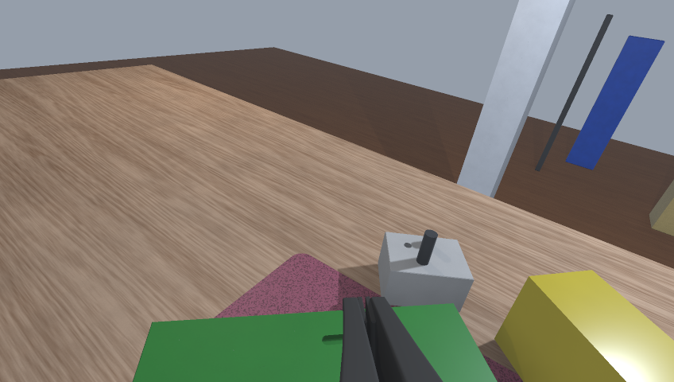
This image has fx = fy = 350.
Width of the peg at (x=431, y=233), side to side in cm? About 1.0 cm
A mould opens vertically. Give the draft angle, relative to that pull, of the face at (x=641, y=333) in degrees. About 90°
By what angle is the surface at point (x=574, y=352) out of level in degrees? About 90°
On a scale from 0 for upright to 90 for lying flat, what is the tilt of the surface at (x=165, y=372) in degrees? About 90°
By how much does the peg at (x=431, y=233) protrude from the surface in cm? About 2.9 cm
